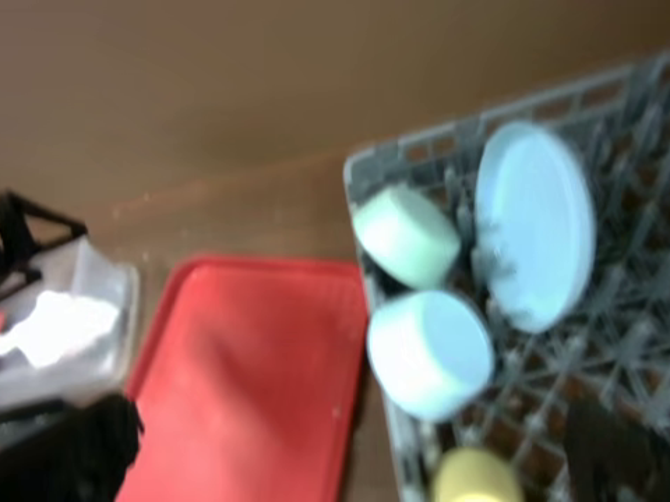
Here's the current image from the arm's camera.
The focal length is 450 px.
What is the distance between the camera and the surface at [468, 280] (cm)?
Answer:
about 50.3 centimeters
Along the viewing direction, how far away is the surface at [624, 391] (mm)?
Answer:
about 402 millimeters
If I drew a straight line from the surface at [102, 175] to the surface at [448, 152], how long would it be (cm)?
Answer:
about 54.5 centimeters
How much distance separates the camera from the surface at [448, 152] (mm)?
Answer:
about 529 millimeters
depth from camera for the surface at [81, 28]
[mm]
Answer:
about 523 millimeters
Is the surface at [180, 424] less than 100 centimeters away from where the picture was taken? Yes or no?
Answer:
yes
